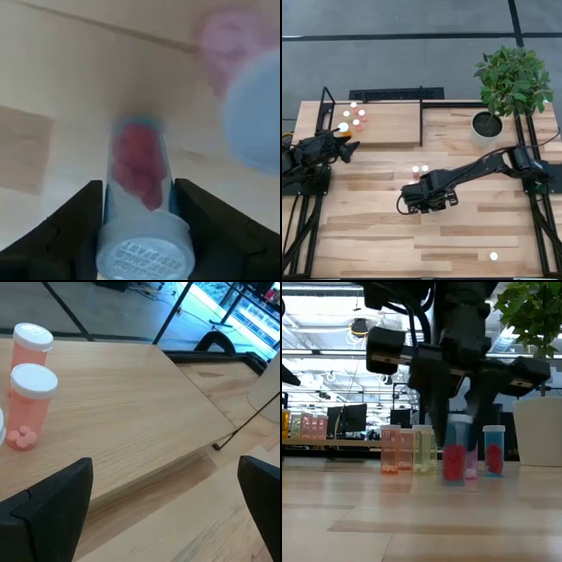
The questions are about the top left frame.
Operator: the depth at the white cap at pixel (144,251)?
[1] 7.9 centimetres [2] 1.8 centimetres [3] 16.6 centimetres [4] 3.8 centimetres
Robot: [1] 7.9 centimetres
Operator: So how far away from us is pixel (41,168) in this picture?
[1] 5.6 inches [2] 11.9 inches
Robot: [1] 5.6 inches
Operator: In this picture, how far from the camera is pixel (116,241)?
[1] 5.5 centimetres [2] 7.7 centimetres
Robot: [2] 7.7 centimetres
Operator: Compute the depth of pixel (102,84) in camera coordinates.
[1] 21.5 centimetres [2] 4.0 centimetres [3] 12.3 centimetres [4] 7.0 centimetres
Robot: [3] 12.3 centimetres
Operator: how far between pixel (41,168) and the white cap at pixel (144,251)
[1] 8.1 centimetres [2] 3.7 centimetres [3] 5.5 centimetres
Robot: [1] 8.1 centimetres
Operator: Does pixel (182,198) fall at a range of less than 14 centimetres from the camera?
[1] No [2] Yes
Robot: [2] Yes
